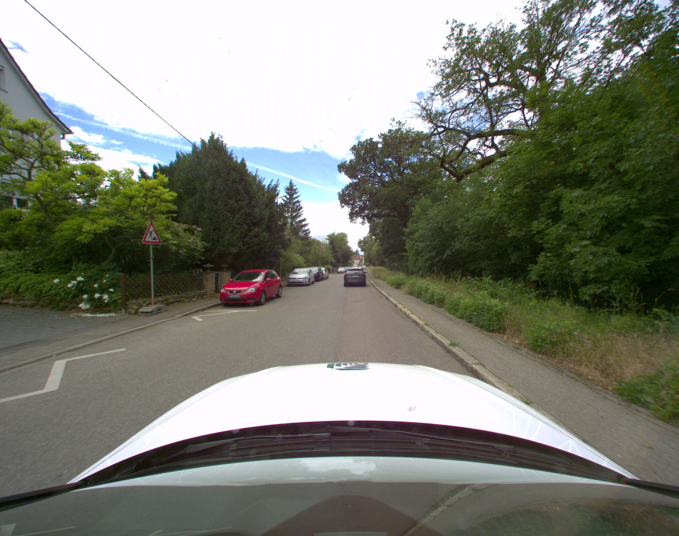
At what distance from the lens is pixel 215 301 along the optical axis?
10.6 m

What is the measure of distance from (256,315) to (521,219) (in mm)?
9558

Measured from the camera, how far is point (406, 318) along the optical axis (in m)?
7.38

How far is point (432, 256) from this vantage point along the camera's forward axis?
1905 cm

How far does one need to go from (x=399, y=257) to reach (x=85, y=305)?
30402 mm

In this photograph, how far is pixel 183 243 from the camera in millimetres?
10144

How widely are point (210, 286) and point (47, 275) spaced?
16.9 feet

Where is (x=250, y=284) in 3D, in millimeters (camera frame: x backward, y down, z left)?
(-10056, 704, 3722)

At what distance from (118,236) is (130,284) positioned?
174 centimetres

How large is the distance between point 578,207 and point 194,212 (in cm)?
1511

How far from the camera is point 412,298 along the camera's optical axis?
11013mm

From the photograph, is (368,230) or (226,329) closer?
(226,329)

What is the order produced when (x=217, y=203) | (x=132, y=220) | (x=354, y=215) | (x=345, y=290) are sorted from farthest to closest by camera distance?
(x=354, y=215)
(x=345, y=290)
(x=217, y=203)
(x=132, y=220)

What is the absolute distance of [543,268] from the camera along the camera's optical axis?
759 centimetres

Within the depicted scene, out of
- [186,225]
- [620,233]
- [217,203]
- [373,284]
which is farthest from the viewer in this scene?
[373,284]

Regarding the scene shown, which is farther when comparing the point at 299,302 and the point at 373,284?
the point at 373,284

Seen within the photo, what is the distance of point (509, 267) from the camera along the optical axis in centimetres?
1199

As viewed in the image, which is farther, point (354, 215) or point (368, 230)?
point (368, 230)

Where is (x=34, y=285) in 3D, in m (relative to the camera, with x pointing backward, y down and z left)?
(-7.91, 0.59, 9.64)

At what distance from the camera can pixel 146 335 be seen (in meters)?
5.71

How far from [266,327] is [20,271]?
9.17m

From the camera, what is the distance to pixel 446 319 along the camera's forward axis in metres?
6.64

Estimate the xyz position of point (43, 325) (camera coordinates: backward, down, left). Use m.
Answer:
(-6.24, 1.44, 7.39)
